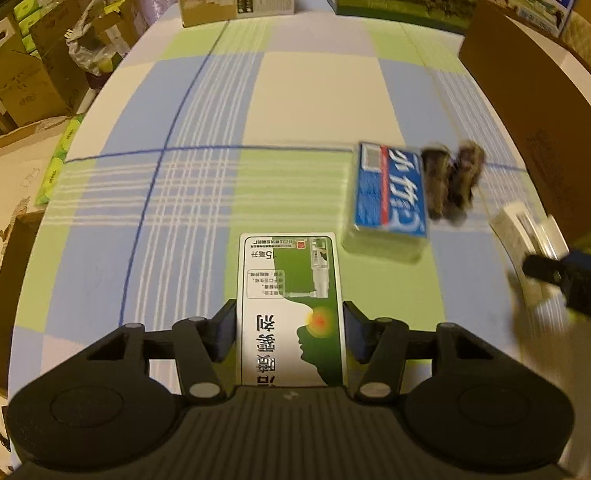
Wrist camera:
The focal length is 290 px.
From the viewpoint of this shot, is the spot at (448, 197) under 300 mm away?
yep
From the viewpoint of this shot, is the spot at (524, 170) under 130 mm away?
nope
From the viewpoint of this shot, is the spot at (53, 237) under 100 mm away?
nope
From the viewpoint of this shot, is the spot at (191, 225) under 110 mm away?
nope
